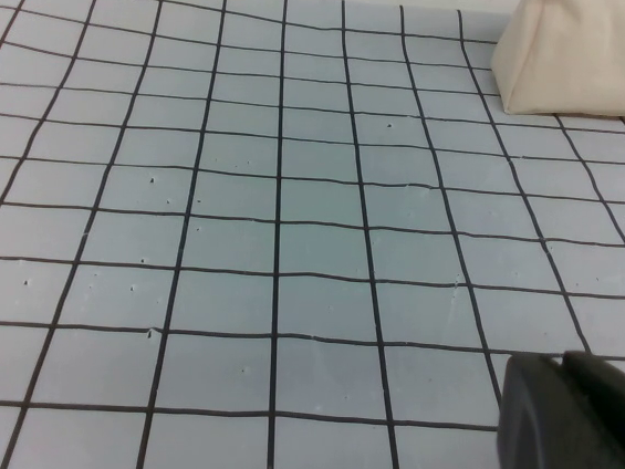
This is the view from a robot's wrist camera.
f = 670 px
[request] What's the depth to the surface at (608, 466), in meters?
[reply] 0.077 meters
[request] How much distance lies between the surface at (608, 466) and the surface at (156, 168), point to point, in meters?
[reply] 0.434 meters
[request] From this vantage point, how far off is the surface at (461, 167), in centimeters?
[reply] 53.0 centimeters
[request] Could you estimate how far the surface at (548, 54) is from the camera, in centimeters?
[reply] 57.7 centimeters
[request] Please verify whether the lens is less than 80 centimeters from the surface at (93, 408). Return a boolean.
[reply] true
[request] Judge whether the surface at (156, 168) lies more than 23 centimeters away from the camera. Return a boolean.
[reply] true
